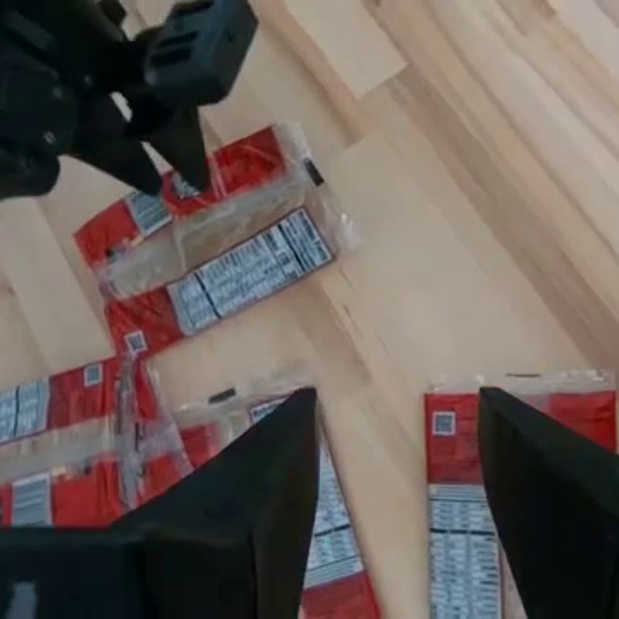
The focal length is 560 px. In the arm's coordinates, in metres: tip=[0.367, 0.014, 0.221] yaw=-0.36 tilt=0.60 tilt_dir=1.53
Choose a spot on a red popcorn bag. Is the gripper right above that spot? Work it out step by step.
Red popcorn bag: pixel (471, 590)
Going straight down, the gripper lands at: (449, 425)
Offset right in the picture ≈ 0.010 m
Offset up in the picture ≈ -0.088 m
Picture right, in the arm's axes = (cos(yaw), sin(yaw)) = (cos(-0.36), sin(-0.36)) = (0.936, -0.352)
Picture up, in the arm's axes = (-sin(yaw), cos(yaw)) = (0.352, 0.936)
Move = offset right × picture right + offset up × picture up = 0.010 × (0.936, -0.352) + (-0.088) × (0.352, 0.936) = (-0.022, -0.086) m
Target = tip + move = (0.367, 0.014) + (-0.022, -0.086) = (0.345, -0.072) m
Distance to move = √((-0.022)² + (-0.086)²) = 0.089 m
Lined up (within 0.02 m)? 0.089 ≥ 0.02, so no
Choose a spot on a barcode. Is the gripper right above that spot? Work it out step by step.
Barcode: pixel (30, 489)
Going straight down, the gripper lands at: (449, 425)
Offset right in the picture ≈ -0.250 m
Offset up in the picture ≈ -0.039 m
Picture right, in the arm's axes = (cos(yaw), sin(yaw)) = (cos(-0.36), sin(-0.36)) = (0.936, -0.352)
Picture up, in the arm's axes = (-sin(yaw), cos(yaw)) = (0.352, 0.936)
Move = offset right × picture right + offset up × picture up = -0.250 × (0.936, -0.352) + (-0.039) × (0.352, 0.936) = (-0.248, 0.051) m
Target = tip + move = (0.367, 0.014) + (-0.248, 0.051) = (0.119, 0.065) m
Distance to move = √((-0.248)² + 0.051²) = 0.253 m
Lined up (within 0.02 m)? 0.253 ≥ 0.02, so no
